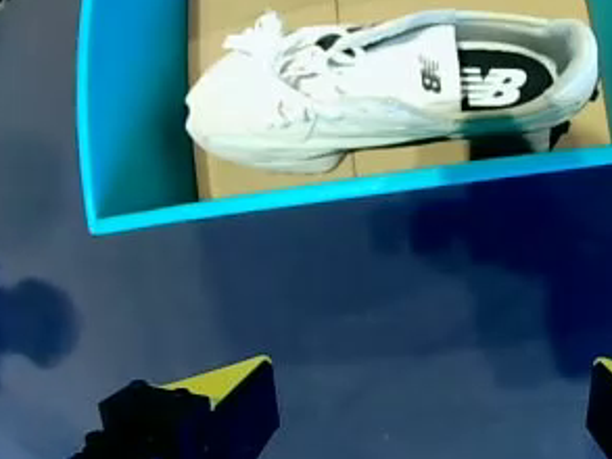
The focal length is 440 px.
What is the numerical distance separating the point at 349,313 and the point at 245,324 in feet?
0.329

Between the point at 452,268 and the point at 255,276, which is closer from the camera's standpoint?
the point at 452,268

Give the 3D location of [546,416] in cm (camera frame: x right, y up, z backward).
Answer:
(20.4, -17.5, -32.7)

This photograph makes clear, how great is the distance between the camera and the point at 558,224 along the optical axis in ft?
1.000

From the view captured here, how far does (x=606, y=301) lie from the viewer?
29.9 cm

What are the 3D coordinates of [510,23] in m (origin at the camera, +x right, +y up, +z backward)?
(0.116, 0.124, -0.220)

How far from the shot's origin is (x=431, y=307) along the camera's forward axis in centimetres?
34.5

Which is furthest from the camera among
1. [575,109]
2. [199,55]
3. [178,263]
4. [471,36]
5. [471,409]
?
[178,263]

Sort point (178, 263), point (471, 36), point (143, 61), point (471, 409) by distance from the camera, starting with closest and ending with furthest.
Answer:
point (471, 36)
point (143, 61)
point (471, 409)
point (178, 263)

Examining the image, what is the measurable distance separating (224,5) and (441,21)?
0.224 meters

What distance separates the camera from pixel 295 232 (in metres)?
0.371

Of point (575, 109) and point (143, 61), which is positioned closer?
point (575, 109)

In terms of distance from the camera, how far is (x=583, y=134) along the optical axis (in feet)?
0.948

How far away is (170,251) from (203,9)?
22.6 cm

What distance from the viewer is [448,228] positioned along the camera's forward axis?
0.332 m

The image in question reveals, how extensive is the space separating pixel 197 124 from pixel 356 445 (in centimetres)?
31.4

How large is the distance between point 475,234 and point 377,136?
13.1 cm

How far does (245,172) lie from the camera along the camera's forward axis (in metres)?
0.372

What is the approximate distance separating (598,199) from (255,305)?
0.307 meters

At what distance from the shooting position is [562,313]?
313mm

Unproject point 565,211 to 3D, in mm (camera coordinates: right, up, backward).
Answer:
(201, 13, -302)

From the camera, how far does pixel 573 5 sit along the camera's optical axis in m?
0.274
